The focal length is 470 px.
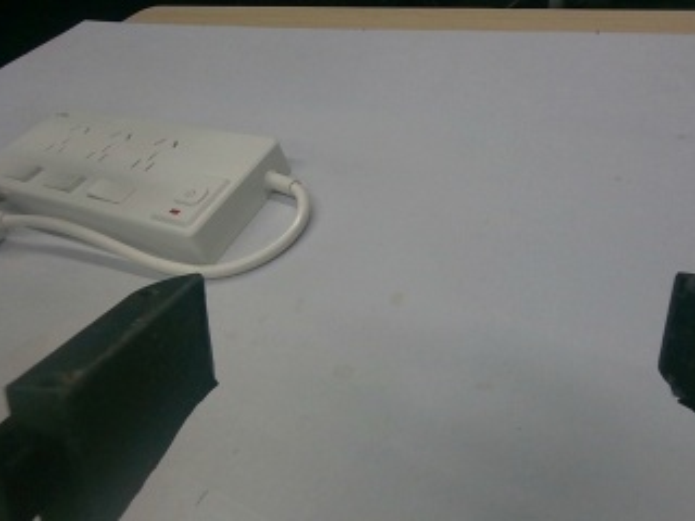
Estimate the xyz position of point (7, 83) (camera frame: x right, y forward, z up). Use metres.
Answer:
(-0.365, 0.542, 0.192)

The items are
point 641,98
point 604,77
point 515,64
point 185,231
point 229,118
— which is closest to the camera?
point 185,231

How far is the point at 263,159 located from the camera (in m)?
0.285

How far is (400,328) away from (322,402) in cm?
4.6

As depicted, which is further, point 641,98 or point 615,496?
point 641,98

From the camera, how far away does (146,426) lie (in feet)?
0.238

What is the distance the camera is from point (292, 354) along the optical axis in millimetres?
211

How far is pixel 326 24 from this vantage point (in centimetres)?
47.3

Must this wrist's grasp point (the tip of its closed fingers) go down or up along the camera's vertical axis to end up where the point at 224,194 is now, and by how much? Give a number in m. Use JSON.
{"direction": "up", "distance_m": 0.043}

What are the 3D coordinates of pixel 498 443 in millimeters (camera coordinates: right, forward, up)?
(54, 163, -65)

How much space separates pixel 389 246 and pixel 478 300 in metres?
0.058

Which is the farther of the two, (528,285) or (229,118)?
(229,118)

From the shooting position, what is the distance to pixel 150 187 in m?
0.285

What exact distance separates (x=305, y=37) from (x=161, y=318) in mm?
448

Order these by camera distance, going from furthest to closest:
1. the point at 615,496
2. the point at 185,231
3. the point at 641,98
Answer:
the point at 641,98, the point at 185,231, the point at 615,496

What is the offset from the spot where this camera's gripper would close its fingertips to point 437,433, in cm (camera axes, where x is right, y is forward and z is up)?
(1.4, 6.0, -5.7)

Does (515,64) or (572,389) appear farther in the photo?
(515,64)

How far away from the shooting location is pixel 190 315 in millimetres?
82

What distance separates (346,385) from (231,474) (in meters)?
0.053

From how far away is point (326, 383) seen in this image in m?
0.197

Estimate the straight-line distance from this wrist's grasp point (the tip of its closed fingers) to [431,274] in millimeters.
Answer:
115

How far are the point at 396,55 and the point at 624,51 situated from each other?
0.582 ft

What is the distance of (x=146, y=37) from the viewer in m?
0.557

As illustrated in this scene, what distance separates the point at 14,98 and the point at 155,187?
33.9 cm

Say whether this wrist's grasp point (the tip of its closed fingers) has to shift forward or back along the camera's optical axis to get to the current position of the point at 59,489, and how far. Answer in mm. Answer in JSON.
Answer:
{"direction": "back", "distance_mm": 51}

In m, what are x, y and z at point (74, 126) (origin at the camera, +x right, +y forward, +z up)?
(-0.200, 0.366, 0.099)

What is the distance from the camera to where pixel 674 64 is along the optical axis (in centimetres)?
30.0
